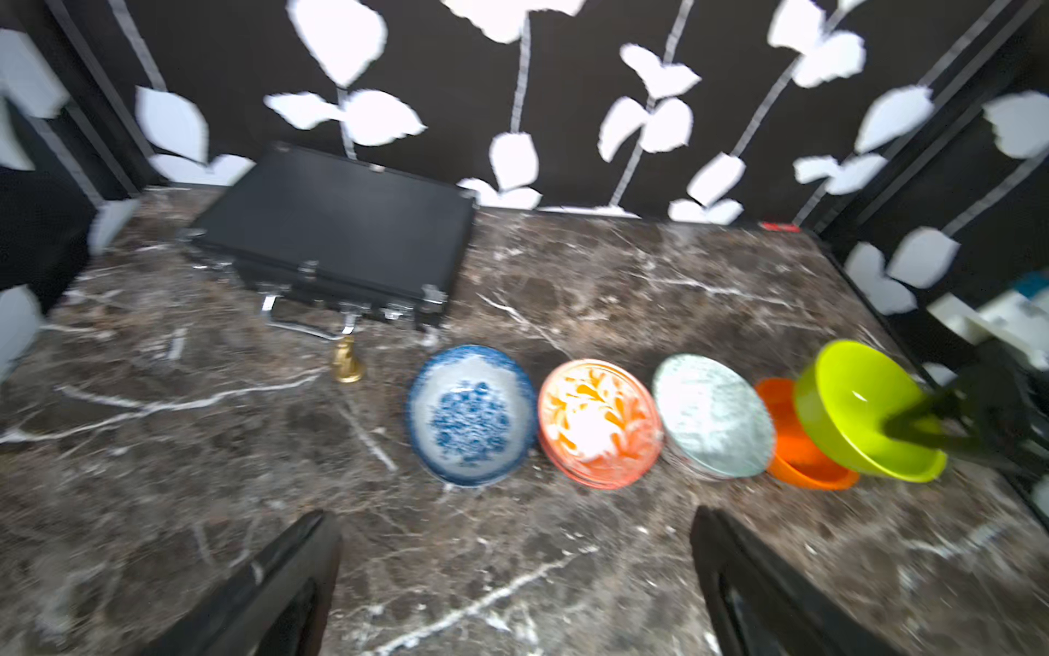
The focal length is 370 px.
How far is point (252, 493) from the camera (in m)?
0.32
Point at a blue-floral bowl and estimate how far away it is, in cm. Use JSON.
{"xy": [471, 397], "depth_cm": 37.5}
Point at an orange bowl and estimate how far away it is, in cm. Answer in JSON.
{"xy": [599, 417], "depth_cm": 39.0}
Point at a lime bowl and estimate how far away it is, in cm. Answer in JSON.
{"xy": [854, 388], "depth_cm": 34.9}
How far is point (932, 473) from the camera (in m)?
0.30
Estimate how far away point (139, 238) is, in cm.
46.4
